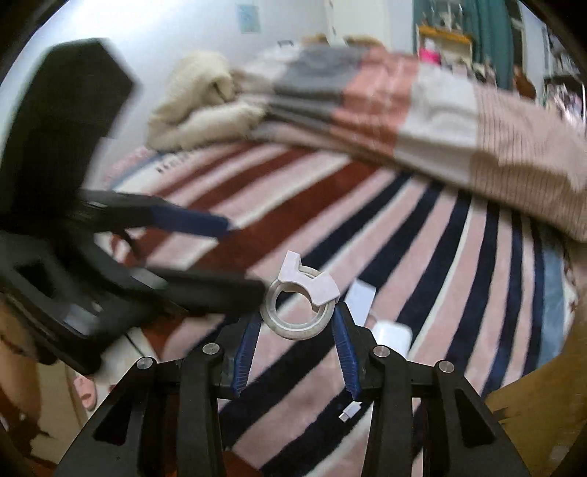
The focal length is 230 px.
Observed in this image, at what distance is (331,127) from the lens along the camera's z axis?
18.00 inches

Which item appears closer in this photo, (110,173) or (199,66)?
(199,66)

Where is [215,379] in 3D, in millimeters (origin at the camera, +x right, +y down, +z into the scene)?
(-26, 44, 65)

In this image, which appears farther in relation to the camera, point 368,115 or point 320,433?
point 368,115

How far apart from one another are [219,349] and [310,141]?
51.8 centimetres

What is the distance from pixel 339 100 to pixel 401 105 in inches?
5.58

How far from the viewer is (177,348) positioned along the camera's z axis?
21.4 centimetres

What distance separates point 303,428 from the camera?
15.4 centimetres

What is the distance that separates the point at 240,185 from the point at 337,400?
0.384m

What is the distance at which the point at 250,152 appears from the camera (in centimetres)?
52.1

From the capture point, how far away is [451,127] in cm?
31.0

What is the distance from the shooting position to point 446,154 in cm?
33.2

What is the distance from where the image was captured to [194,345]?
0.213 meters

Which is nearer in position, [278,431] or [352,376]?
[352,376]

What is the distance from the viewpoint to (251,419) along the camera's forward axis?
16.2 cm

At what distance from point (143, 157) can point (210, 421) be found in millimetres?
872

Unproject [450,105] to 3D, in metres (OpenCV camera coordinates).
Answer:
(0.324, -0.297, 0.305)

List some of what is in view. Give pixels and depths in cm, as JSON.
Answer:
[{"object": "small metal plug", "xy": [348, 411], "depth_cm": 16.0}, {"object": "cream blanket", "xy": [205, 102], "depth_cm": 56.0}, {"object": "white earbud case", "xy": [392, 336], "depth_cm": 19.4}, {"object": "pale pink dispenser clip", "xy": [308, 283], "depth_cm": 11.2}, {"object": "white rectangular adapter", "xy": [361, 299], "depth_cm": 22.8}]
